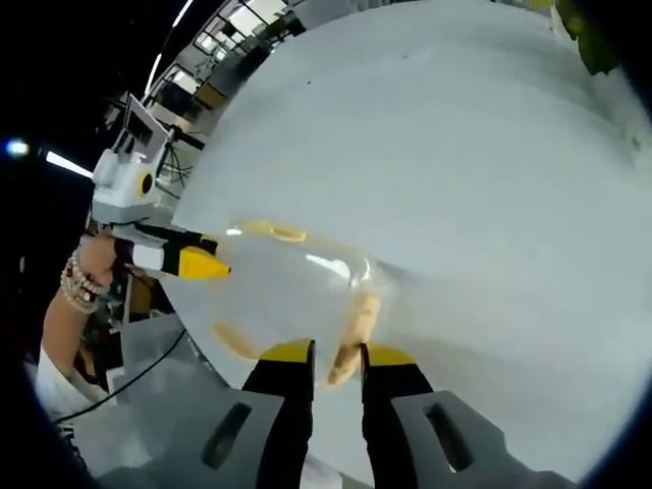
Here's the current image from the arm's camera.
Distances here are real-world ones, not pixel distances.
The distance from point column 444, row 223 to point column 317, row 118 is 26.1 centimeters.
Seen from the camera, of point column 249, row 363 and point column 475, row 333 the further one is point column 249, row 363.
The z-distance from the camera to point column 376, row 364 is 8.6 centimeters.
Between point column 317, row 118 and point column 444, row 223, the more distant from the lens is point column 317, row 118.
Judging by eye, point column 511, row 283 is 12.9 centimeters from the camera.
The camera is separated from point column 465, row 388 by 12.5 centimeters.
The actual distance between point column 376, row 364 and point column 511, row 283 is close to 13.4 centimeters.
